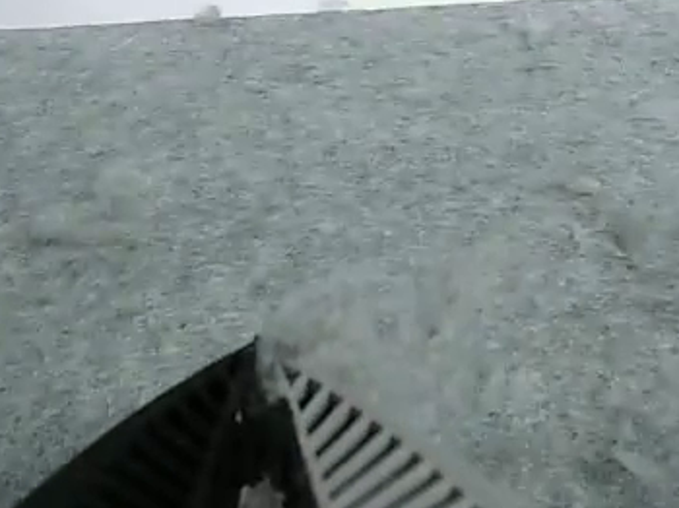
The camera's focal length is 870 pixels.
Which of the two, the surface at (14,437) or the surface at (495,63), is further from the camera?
surface at (495,63)
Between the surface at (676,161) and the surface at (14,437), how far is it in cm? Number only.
24.7
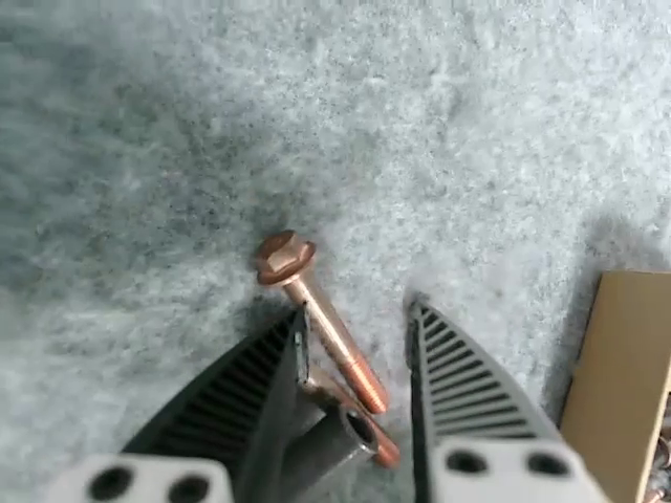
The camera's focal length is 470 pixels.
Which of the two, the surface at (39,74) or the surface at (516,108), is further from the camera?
surface at (516,108)
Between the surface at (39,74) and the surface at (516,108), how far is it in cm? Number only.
16.9
